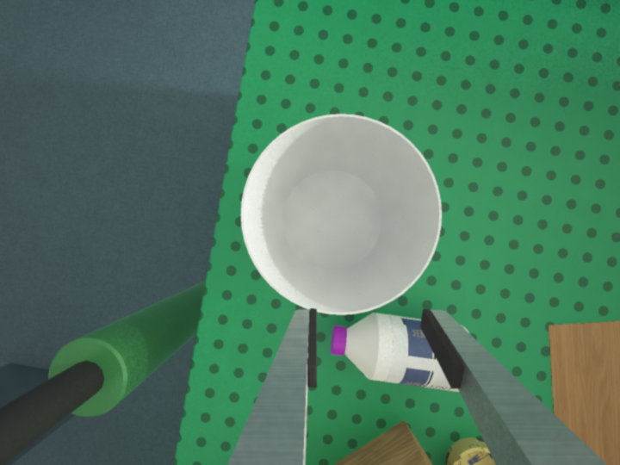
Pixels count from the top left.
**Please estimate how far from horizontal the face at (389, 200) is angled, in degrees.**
70

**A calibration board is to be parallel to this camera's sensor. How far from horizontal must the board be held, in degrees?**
0

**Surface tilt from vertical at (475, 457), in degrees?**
90

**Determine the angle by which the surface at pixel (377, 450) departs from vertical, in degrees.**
0

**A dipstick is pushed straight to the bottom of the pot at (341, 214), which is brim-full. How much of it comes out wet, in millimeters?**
110

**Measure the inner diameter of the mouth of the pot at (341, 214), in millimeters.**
162

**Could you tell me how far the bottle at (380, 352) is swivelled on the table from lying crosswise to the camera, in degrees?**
8

